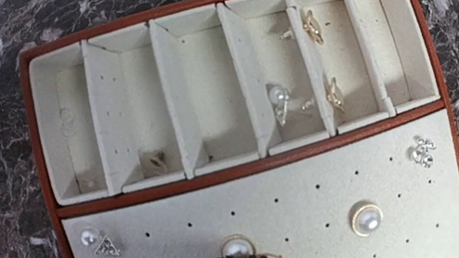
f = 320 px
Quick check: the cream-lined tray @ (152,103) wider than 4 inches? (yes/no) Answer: No
